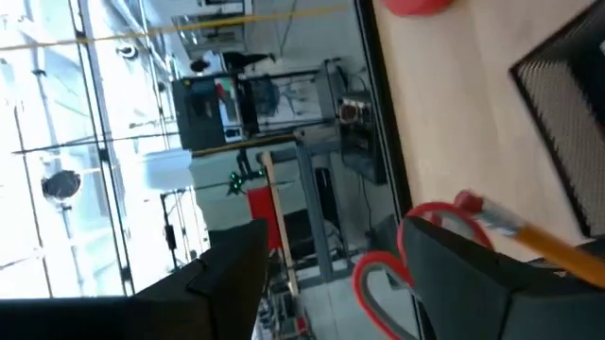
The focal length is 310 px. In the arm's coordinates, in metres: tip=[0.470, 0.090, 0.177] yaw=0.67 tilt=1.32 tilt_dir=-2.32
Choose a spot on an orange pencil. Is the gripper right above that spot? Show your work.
Orange pencil: at (544, 242)
Where the gripper would land: right of the picture
Error right in the picture ≈ 0.023 m (measured parallel to the ground, though from here the point appears left of the landing spot)
Error up in the picture ≈ -0.004 m
Picture right, in the arm's axes = (cos(yaw), sin(yaw)) = (cos(0.67), sin(0.67)) = (0.784, 0.621)
Picture up, in the arm's axes = (-sin(yaw), cos(yaw)) = (-0.621, 0.784)
Move = error right · picture right + error up · picture up = 0.023 · (0.784, 0.621) + (-0.004) · (-0.621, 0.784) = (0.021, 0.011) m
New position = tip + move = (0.470, 0.090) + (0.021, 0.011) = (0.491, 0.101) m
Distance to move = √(0.021² + 0.011²) = 0.024 m
Lined up (within 0.02 m)? 0.024 ≥ 0.02, so no
